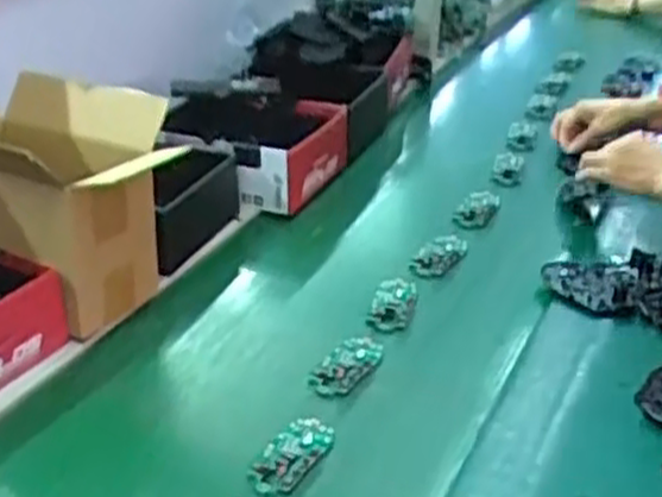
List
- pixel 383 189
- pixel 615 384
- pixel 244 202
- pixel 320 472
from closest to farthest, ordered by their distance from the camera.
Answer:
pixel 320 472 < pixel 615 384 < pixel 244 202 < pixel 383 189

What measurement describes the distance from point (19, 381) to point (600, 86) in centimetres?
113.0

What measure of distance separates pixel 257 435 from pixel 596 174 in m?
0.533

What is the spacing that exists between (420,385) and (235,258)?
279mm

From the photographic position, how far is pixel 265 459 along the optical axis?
77.4 cm

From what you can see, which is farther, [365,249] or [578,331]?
[365,249]

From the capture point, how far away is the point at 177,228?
3.541ft

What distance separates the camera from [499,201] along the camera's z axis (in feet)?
3.968

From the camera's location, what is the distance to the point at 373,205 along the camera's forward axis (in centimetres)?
116.1

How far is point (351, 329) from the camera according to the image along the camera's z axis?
935mm

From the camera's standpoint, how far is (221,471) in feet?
2.566

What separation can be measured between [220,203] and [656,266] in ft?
1.640

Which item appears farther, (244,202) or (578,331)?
(244,202)

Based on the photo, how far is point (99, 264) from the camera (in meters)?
0.854

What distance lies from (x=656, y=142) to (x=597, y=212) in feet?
0.373

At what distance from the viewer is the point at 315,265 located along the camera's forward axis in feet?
3.390

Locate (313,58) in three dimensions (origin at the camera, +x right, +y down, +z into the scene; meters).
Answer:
(-0.023, -0.238, 1.154)

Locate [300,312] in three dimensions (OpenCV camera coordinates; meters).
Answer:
(-0.032, 0.067, 0.962)

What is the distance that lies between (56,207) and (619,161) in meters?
0.641

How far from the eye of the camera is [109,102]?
864 mm

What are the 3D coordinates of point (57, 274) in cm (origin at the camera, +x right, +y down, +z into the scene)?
(-25.2, 2.4, 83.6)

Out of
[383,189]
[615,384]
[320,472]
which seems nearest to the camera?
[320,472]

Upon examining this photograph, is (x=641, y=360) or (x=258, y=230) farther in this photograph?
(x=258, y=230)
